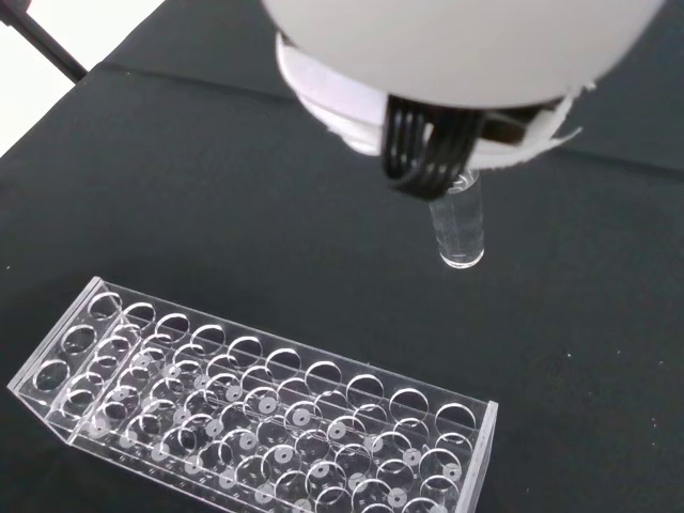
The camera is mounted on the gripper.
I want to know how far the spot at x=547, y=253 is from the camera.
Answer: 18 in
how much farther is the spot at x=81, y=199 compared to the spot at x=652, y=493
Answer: 7 in
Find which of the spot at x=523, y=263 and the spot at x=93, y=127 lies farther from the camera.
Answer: The spot at x=93, y=127
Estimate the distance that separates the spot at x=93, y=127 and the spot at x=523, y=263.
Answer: 16 in
